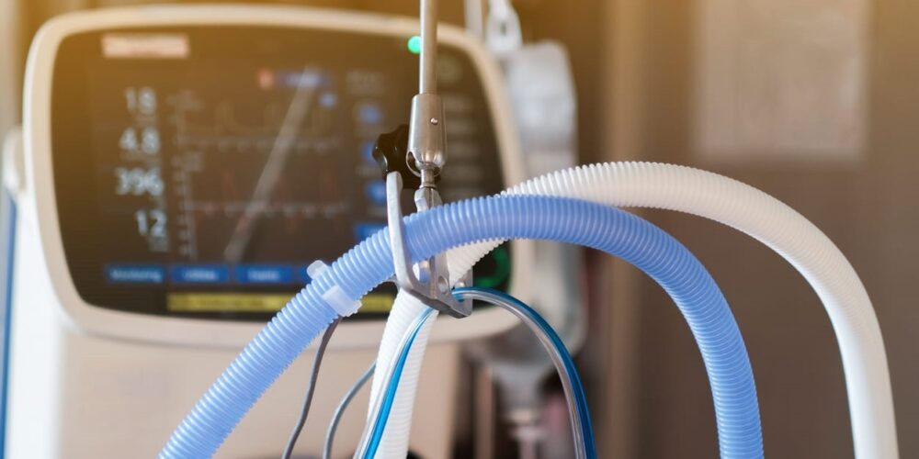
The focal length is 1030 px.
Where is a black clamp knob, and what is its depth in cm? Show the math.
Pixel: (396, 156)
Edges: (384, 133), (414, 188)
Size in the image = √((414 - 384)² + (188 - 133)²) = 63 px
Actual size ≈ 3.6 cm
Depth = focal length × actual size / size in the image = 1030 × 3.6 / 63 = 58.9 cm
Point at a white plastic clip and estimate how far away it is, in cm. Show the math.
Pixel: (334, 292)
Edges: (310, 263), (351, 314)
Size in the image = √((351 - 310)² + (314 - 263)²) = 65 px
Actual size ≈ 3.5 cm
Depth = focal length × actual size / size in the image = 1030 × 3.5 / 65 = 55.5 cm
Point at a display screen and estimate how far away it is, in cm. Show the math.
Pixel: (239, 159)
Edges: (55, 184), (493, 129)
Size in the image = √((493 - 55)² + (184 - 129)²) = 441 px
Actual size ≈ 32.8 cm
Depth = focal length × actual size / size in the image = 1030 × 32.8 / 441 = 76.6 cm
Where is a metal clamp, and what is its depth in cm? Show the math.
Pixel: (426, 269)
Edges: (386, 175), (454, 317)
Size in the image = √((454 - 386)² + (317 - 175)²) = 157 px
Actual size ≈ 8.3 cm
Depth = focal length × actual size / size in the image = 1030 × 8.3 / 157 = 54.5 cm
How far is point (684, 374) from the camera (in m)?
0.968
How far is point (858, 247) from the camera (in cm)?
91.4
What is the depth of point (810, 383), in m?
0.931
